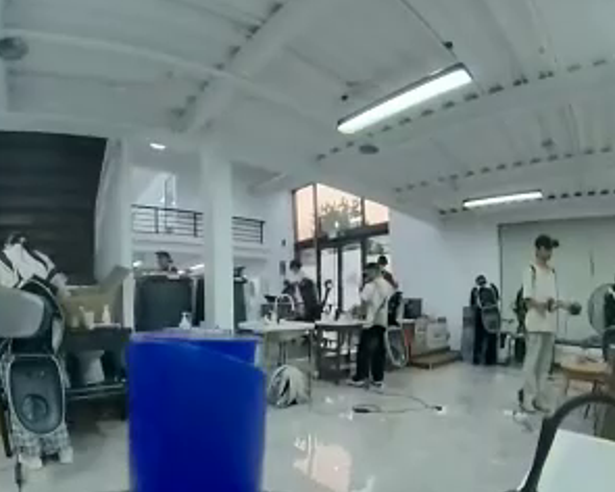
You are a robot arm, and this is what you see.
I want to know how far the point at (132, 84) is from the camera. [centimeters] From where the picture was taken, the point at (132, 84) is about 242.0 centimeters away.
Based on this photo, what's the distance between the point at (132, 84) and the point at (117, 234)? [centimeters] The point at (117, 234) lies at a distance from the point at (132, 84) of about 141.9 centimeters.
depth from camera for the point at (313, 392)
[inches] The point at (313, 392) has a depth from the camera of 135.5 inches.
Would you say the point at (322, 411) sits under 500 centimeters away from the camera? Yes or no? yes
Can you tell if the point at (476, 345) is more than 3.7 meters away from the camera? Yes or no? yes
